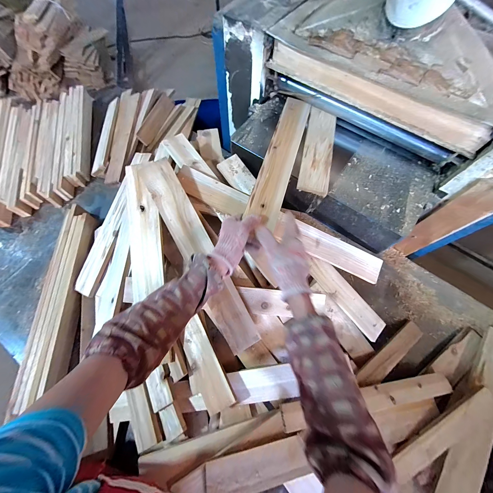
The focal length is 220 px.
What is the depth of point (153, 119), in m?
0.904
